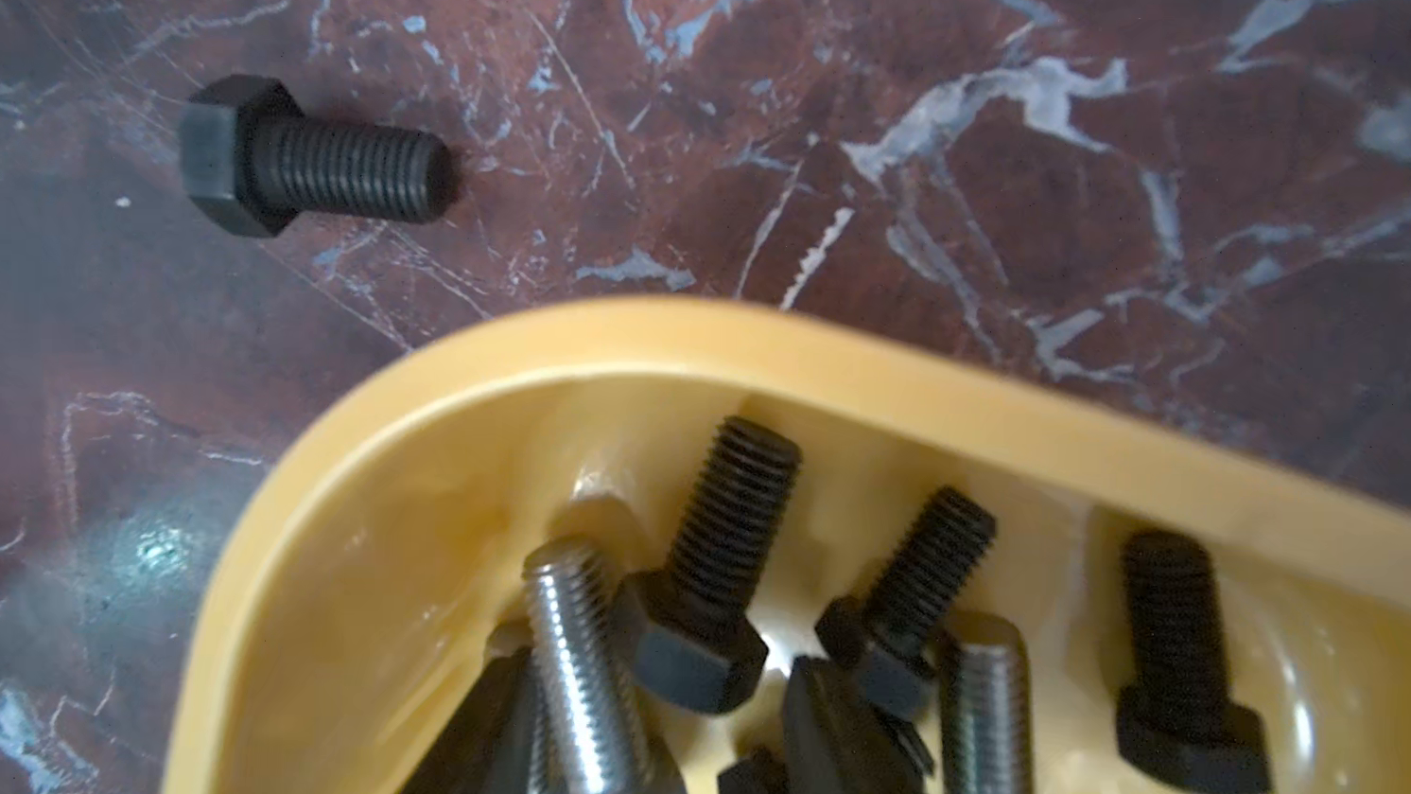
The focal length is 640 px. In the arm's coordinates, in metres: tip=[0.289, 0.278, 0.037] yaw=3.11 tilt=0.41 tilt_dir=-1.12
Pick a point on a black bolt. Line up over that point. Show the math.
Black bolt: at (1191, 734)
Where the gripper would land: (662, 671)
Gap right in the image ~ 0.077 m
Gap up in the image ~ -0.006 m
Image right, in the arm's axes = (cos(yaw), sin(yaw)) = (cos(3.11), sin(3.11)) = (-1.000, 0.032)
Image up, in the arm's axes = (-sin(yaw), cos(yaw)) = (-0.032, -1.000)
Move = gap right * image right + gap up * image up = 0.077 * (-1.000, 0.032) + (-0.006) * (-0.032, -1.000) = (-0.077, 0.008) m
Target = tip + move = (0.289, 0.278) + (-0.077, 0.008) = (0.212, 0.286) m
Length of the move = sqrt((-0.077)**2 + 0.008**2) = 0.077 m
Lined up before the move (within 0.02 m)? 0.077 >= 0.02, so no
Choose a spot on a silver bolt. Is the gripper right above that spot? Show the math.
Silver bolt: at (989, 782)
Where the gripper would land: (662, 671)
Gap right in the image ~ 0.052 m
Gap up in the image ~ -0.018 m
Image right, in the arm's axes = (cos(yaw), sin(yaw)) = (cos(3.11), sin(3.11)) = (-1.000, 0.032)
Image up, in the arm's axes = (-sin(yaw), cos(yaw)) = (-0.032, -1.000)
Move = gap right * image right + gap up * image up = 0.052 * (-1.000, 0.032) + (-0.018) * (-0.032, -1.000) = (-0.051, 0.020) m
Target = tip + move = (0.289, 0.278) + (-0.051, 0.020) = (0.238, 0.298) m
Length of the move = sqrt((-0.051)**2 + 0.020**2) = 0.055 m
Lined up (within 0.02 m)? 0.055 >= 0.02, so no
